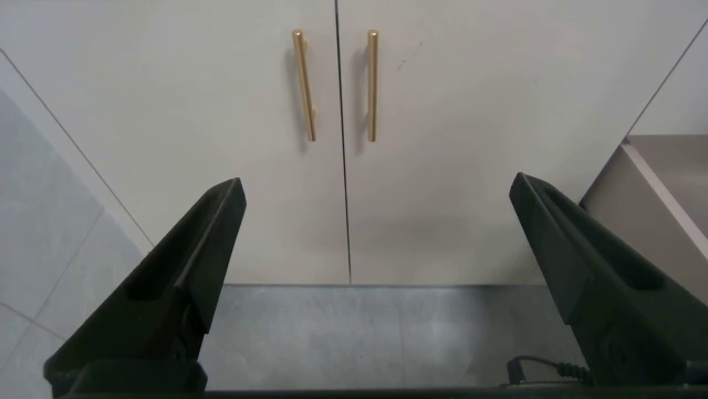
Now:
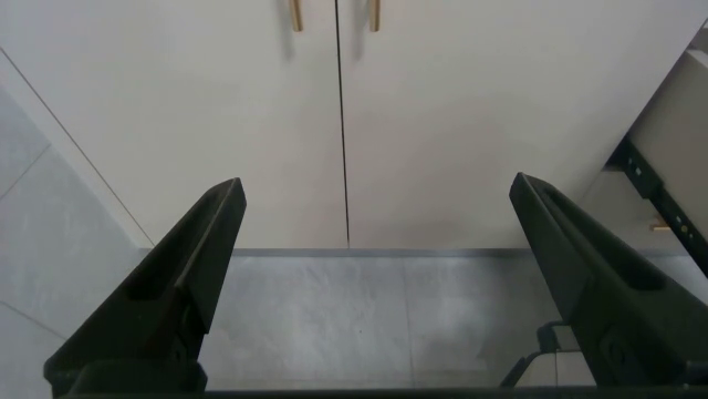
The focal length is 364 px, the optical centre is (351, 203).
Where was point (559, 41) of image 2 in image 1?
[520, 144]
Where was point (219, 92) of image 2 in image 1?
[247, 175]
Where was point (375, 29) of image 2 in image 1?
[374, 138]
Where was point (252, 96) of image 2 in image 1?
[274, 178]
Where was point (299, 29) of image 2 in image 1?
[314, 138]
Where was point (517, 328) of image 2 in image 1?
[497, 354]
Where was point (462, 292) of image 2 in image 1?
[450, 320]
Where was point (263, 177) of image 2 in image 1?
[279, 233]
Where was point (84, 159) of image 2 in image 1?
[129, 218]
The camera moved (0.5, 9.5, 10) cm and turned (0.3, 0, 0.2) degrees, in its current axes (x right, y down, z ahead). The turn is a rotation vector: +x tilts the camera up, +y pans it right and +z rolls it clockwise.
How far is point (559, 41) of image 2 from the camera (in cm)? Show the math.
In image 1: (520, 144)
Lens distortion: small
With the camera's turn undone = (520, 144) rotated by (-0.3, 0, -0.2) degrees = (520, 145)
Shift in y = 145 - 41 = 104 px
Pixels from centre = 145 - 203 = -58 px
Depth = (focal length * move down - pixels from centre * move ahead) / shift = (364 * 9.5 - (-58) * 10) / 104 = (3458 - (-580)) / 104 = 4038 / 104 = 38.8 cm
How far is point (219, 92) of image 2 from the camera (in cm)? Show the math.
In image 1: (247, 175)
Lens distortion: small
With the camera's turn undone = (247, 175) rotated by (-0.3, 0, -0.2) degrees = (247, 177)
Shift in y = 177 - 92 = 85 px
Pixels from centre = 177 - 203 = -26 px
Depth = (focal length * move down - pixels from centre * move ahead) / shift = (364 * 9.5 - (-26) * 10) / 85 = (3458 - (-260)) / 85 = 3718 / 85 = 43.7 cm
